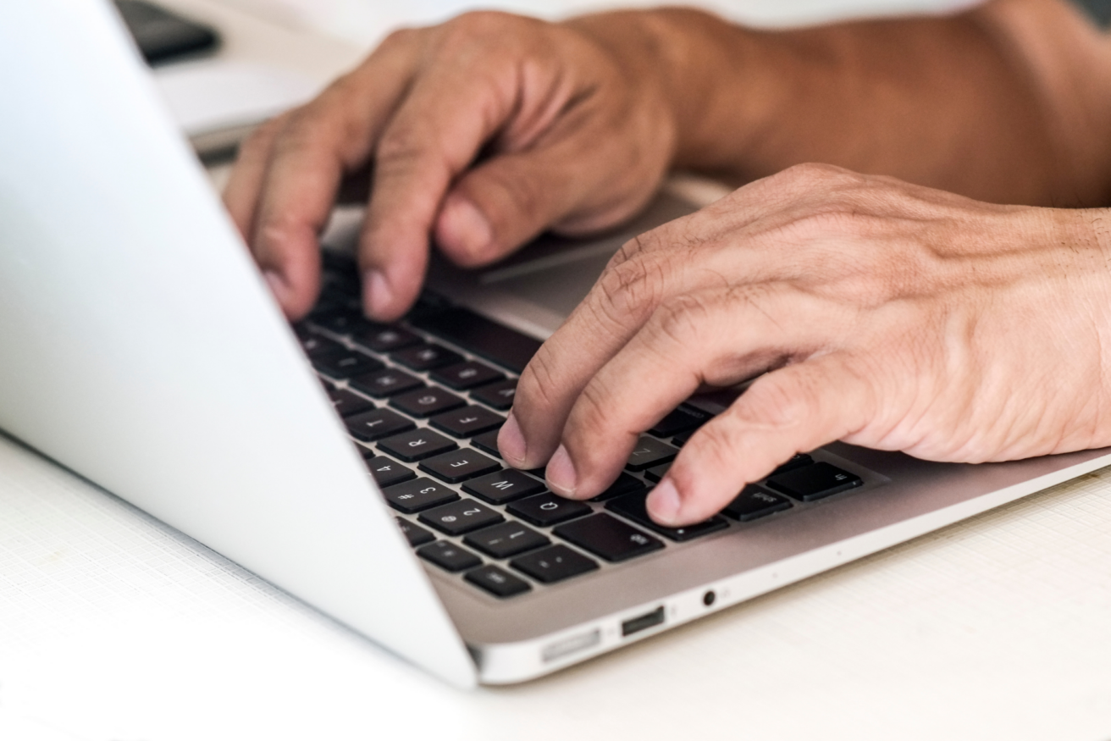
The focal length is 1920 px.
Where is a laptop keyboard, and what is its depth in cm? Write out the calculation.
Location: (463, 471)
Edge pixels: (299, 338), (787, 516)
Span in pixels = √((787 - 299)² + (516 - 338)²) = 519 px
Actual span ≈ 15.0 cm
Depth = focal length × actual span / span in pixels = 1920 × 15.0 / 519 = 55.5 cm
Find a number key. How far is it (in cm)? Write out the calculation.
Location: (460, 517)
Edge pixels: (420, 519), (505, 517)
Span in pixels = √((505 - 420)² + (519 - 517)²) = 85 px
Actual span ≈ 2.3 cm
Depth = focal length × actual span / span in pixels = 1920 × 2.3 / 85 = 52.0 cm
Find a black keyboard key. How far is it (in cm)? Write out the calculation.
Location: (479, 335)
Edge pixels: (415, 312), (533, 355)
Span in pixels = √((533 - 415)² + (355 - 312)²) = 126 px
Actual span ≈ 4.3 cm
Depth = focal length × actual span / span in pixels = 1920 × 4.3 / 126 = 65.5 cm
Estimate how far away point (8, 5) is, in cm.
43.6
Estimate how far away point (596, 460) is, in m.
0.53
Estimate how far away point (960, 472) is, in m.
0.54
